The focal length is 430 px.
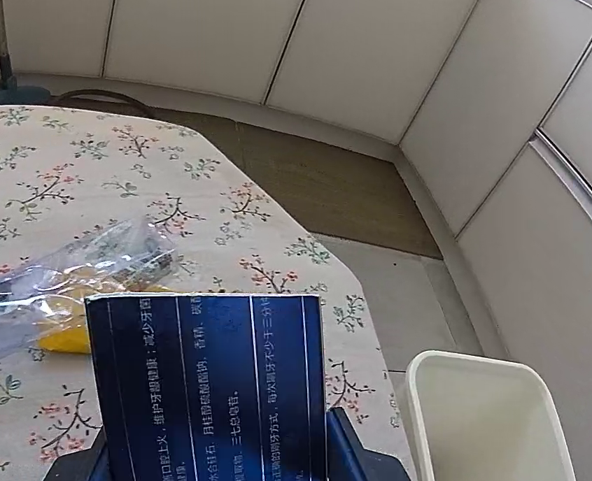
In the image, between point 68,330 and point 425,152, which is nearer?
point 68,330

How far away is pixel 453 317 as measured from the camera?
890mm

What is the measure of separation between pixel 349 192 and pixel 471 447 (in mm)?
696

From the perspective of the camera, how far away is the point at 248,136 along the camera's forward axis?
1.080 metres

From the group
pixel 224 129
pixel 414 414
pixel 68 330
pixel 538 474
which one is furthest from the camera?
pixel 224 129

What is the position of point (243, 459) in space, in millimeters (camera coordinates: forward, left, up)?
(91, 11, -51)

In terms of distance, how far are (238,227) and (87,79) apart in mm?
765

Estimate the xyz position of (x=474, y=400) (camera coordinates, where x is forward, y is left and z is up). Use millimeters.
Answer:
(442, -211, -172)

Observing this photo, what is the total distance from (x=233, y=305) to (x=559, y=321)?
72.8 cm

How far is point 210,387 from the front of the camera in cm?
9.1

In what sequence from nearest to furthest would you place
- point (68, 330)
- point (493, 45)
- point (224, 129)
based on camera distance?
point (68, 330) → point (493, 45) → point (224, 129)

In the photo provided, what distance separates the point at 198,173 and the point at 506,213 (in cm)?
63.9

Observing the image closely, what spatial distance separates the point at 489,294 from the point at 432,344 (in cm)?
16.0

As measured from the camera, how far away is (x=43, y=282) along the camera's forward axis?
25.4cm

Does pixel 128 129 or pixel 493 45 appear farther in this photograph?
pixel 493 45

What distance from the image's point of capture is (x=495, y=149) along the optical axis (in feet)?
2.788

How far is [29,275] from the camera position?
0.838 feet

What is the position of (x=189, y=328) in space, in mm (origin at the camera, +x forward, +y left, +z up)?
(91, 23, -19)

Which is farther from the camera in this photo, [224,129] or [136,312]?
[224,129]

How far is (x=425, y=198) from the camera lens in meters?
1.125

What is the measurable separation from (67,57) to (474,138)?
0.944m

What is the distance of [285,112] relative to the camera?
43.31 inches

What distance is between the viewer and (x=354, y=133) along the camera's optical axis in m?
1.181
